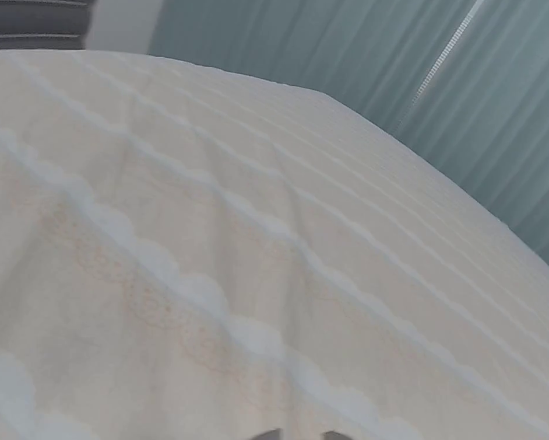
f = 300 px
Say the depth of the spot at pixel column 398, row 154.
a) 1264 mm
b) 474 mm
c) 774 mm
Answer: c)
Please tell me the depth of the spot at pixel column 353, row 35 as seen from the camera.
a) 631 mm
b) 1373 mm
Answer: b)
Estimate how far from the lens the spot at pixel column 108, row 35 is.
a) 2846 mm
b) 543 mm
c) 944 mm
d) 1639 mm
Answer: d)
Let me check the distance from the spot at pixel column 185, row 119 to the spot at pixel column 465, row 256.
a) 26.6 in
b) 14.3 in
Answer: b)
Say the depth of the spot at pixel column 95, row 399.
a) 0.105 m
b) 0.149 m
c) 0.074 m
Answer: c)
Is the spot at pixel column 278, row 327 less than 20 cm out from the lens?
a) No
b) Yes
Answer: b)
